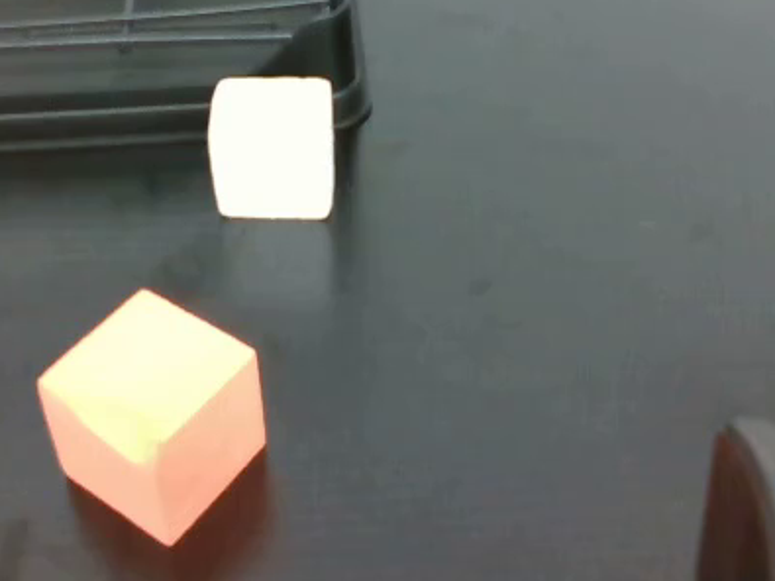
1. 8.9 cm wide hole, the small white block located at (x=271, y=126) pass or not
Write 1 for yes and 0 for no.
1
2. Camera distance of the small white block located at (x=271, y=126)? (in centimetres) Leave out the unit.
35.9
